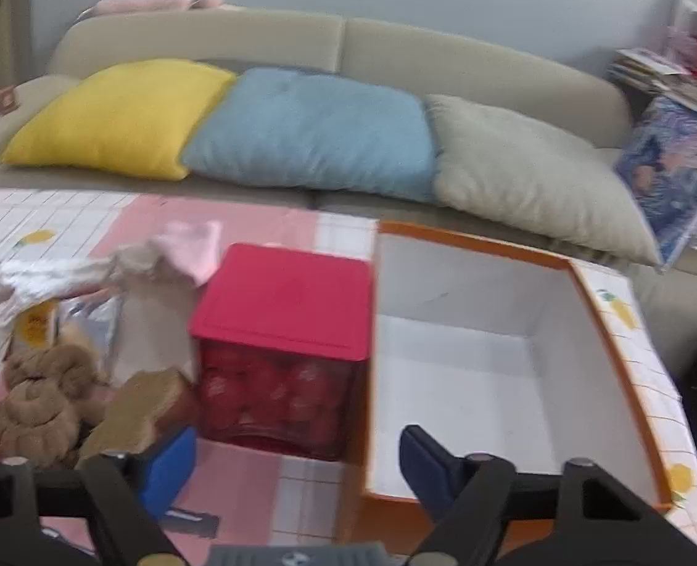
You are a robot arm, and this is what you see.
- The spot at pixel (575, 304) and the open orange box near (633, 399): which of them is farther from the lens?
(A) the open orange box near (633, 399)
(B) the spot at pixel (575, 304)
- (B)
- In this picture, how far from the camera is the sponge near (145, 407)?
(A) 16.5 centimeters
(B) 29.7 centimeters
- (B)
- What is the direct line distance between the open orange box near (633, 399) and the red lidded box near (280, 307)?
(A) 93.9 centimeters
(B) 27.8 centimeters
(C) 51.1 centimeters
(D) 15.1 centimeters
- (B)
